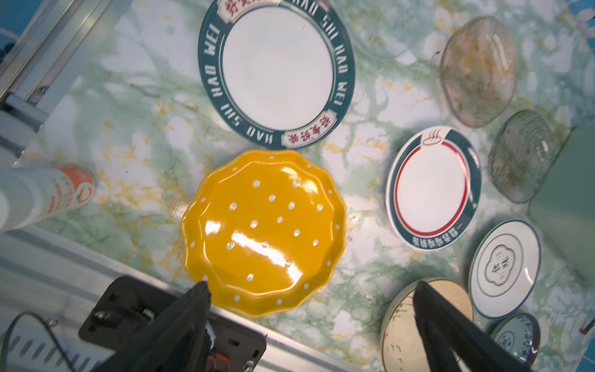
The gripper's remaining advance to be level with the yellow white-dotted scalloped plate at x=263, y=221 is 6 in.
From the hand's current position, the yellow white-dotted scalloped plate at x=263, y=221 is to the left.
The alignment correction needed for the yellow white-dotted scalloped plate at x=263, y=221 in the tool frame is 2 in to the left and 3 in down.
